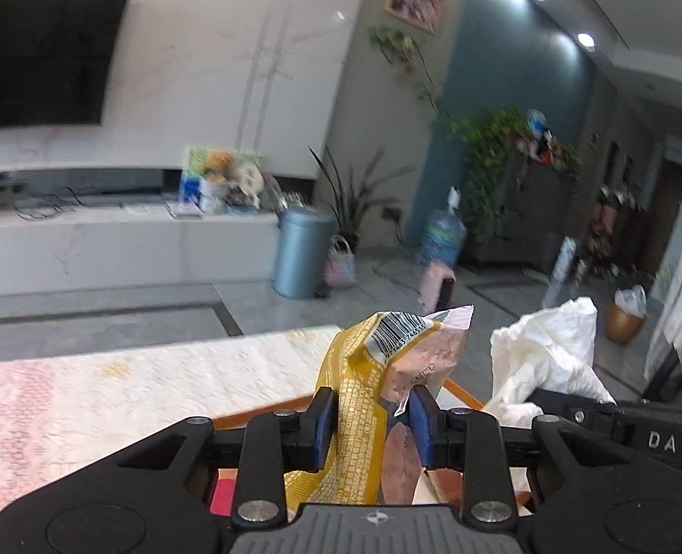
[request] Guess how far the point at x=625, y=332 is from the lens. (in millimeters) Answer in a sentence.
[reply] Along the camera's viewing axis, the point at x=625, y=332 is 1948 millimeters out.
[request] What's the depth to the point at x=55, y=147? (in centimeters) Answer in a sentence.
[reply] The range from the camera to the point at x=55, y=147 is 132.4 centimeters.
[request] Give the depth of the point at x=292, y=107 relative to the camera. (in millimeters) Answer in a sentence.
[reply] The distance from the camera to the point at x=292, y=107 is 1860 millimeters.
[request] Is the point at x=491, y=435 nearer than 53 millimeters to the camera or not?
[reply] No.
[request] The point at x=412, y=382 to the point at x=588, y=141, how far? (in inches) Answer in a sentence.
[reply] From the point at x=412, y=382 to the point at x=588, y=141 it is 169.6 inches.
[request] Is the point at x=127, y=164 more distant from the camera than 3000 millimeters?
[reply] No.
